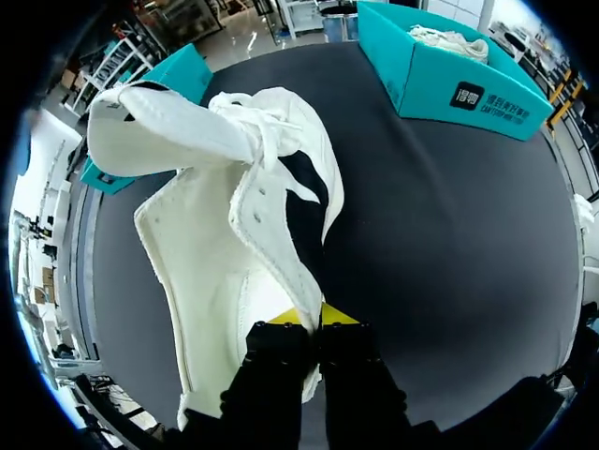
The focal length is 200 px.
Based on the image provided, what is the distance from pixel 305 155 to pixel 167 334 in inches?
14.00

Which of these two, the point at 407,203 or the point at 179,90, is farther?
the point at 179,90

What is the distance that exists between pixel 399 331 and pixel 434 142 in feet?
0.892

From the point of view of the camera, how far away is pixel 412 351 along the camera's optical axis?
0.618 ft

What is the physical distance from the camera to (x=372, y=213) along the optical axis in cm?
23.1

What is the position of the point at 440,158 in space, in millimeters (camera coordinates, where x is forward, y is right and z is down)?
(232, 185, -105)

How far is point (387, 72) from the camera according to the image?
232mm

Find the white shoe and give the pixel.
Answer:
(225,234)

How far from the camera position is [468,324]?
0.181 meters

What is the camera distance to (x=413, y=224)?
0.221 meters

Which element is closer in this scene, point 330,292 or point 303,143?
point 303,143

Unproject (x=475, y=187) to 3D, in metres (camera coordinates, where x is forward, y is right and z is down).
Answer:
(0.216, 0.243, -0.066)

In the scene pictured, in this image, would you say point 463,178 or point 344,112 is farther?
point 344,112

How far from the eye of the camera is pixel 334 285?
0.220 meters

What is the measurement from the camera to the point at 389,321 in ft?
0.662

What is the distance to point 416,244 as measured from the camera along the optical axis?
0.216 meters

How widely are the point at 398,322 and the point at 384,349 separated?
3.8 cm

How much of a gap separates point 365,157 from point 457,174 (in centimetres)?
14.3
